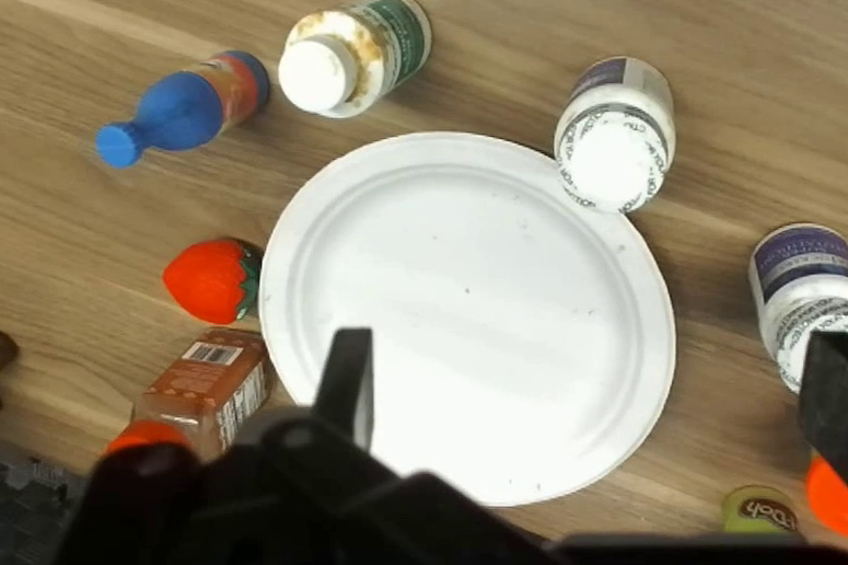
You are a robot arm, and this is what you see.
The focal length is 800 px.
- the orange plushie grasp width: 5.1 centimetres
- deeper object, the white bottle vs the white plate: the white plate
